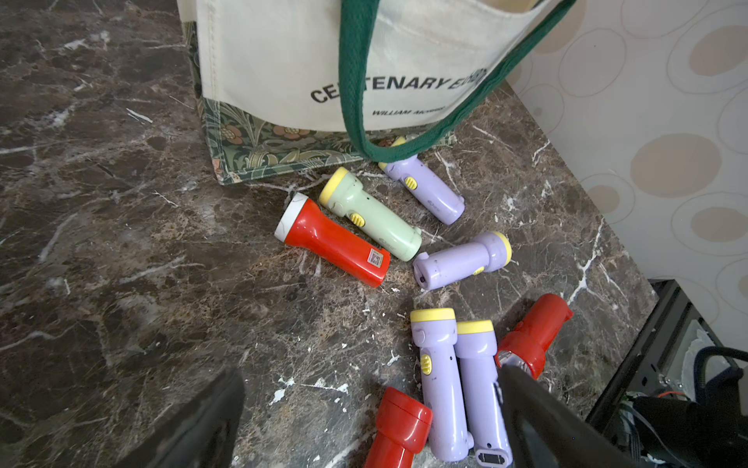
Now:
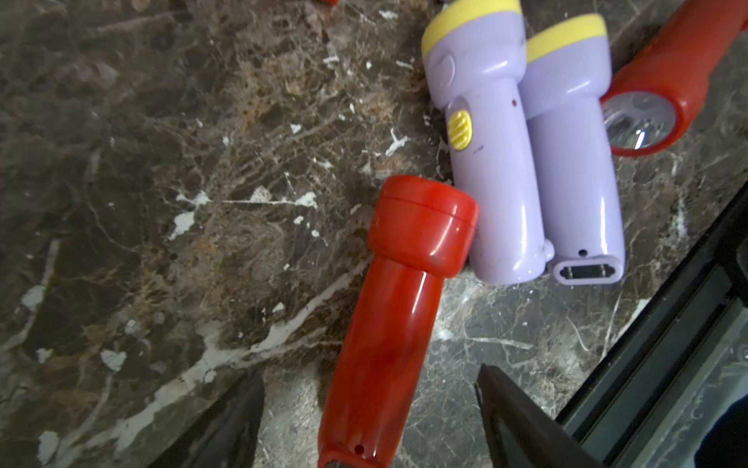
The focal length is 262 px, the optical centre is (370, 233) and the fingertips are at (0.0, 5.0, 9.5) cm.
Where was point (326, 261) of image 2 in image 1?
[347, 430]
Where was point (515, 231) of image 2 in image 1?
[451, 429]
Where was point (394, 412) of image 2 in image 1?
out of view
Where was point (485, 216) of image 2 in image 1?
[437, 416]
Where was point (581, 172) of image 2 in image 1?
[485, 396]
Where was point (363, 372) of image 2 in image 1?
out of view
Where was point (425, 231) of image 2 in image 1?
[404, 426]
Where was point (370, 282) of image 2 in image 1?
[375, 449]
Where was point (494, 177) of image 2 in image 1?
[441, 395]
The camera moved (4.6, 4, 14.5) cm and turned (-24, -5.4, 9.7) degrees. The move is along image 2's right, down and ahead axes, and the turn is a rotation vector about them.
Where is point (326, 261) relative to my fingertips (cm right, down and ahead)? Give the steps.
Match in image 1: (347, 430)
Lens distortion: small
Corrected for the turn = (347, 430) rotated by (24, 5.4, -9.7) degrees = (393, 293)
Parallax in x = 393 - 326 = 67 px
Pixels from centre = 393 - 370 = 23 px
Depth = (focal length * move right - pixels from centre * move ahead) / parallax = (262 * 4.6 - 23 * 14.5) / 67 = (1205.2 - 333.5) / 67 = 871.7 / 67 = 13.0 cm
Right of the camera = (x - centre x) * depth / focal length = (326 - 370) * 13.0 / 262 = -2.2 cm
Down from the camera = (y - centre y) * depth / focal length = (261 - 233) * 13.0 / 262 = 1.4 cm
From the fingertips = (right, down, depth) - fingertips = (-2.2, 1.4, 13.0) - (0.0, 5.0, 9.5) = (-2.2, -3.6, 3.5) cm
Is that point where the fingertips would close? no
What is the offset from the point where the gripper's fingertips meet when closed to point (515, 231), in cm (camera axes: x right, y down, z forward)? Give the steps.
Match in image 1: (451, 429)
Lens distortion: small, but non-square pixels can throw off triangulation
Estimated depth: about 12.0 cm
Right of the camera = (x - centre x) * depth / focal length = (515 - 370) * 12.0 / 262 = 6.6 cm
Down from the camera = (y - centre y) * depth / focal length = (231 - 233) * 12.0 / 262 = -0.1 cm
From the fingertips = (right, down, depth) - fingertips = (6.6, -0.1, 12.0) - (0.0, 5.0, 9.5) = (6.6, -5.1, 2.5) cm
Is that point where the fingertips would close? no
